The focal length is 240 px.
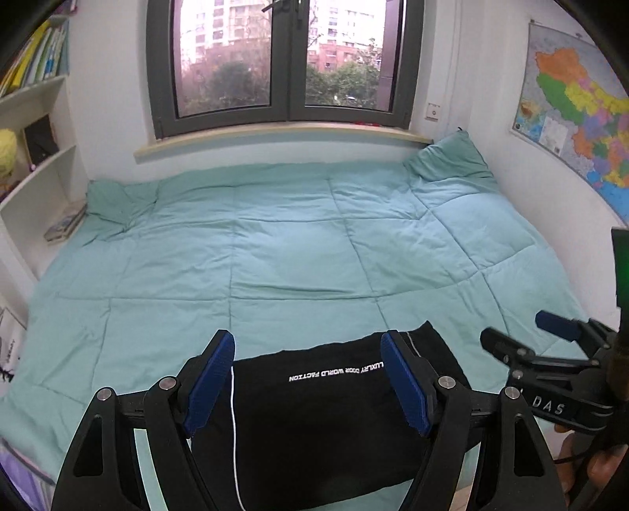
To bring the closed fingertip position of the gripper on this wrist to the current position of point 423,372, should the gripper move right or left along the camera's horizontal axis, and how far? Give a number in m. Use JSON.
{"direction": "right", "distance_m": 0.046}

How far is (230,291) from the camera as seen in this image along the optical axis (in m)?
0.605

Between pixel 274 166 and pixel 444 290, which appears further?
pixel 274 166

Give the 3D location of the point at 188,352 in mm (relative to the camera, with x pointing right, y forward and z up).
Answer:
(-267, 469, -190)

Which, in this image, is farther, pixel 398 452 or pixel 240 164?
pixel 240 164

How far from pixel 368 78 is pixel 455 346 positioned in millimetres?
1152

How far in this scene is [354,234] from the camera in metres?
0.784

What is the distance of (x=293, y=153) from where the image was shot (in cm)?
95.9

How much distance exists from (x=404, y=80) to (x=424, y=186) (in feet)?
1.821

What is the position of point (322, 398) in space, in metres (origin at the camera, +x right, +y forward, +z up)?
(0.024, 0.378, -0.228)

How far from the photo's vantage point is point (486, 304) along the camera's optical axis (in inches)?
22.08

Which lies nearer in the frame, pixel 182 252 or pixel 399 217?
pixel 182 252

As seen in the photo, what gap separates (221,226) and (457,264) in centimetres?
77.0

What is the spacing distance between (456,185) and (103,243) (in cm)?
143.3

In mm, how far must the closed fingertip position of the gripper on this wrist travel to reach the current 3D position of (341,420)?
316

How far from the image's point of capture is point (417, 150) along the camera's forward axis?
1022mm

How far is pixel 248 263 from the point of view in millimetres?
673

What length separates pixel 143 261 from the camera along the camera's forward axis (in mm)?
642

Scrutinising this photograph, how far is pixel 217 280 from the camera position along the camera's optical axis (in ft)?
2.042

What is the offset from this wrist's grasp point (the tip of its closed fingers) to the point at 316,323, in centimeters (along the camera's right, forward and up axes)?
(1.8, 43.3, -9.8)

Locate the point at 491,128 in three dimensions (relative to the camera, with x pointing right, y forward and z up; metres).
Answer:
(0.819, 0.724, 0.622)

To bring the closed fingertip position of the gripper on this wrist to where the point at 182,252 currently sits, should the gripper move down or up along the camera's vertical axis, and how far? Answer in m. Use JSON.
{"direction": "up", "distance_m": 0.079}

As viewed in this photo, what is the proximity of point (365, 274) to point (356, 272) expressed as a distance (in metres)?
0.026

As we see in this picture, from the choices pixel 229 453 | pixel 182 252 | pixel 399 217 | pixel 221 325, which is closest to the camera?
pixel 229 453

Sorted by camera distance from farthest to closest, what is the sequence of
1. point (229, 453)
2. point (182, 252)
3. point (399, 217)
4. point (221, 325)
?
point (399, 217) > point (182, 252) > point (221, 325) > point (229, 453)

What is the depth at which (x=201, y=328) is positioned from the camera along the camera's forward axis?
523 millimetres

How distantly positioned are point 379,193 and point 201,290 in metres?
0.756
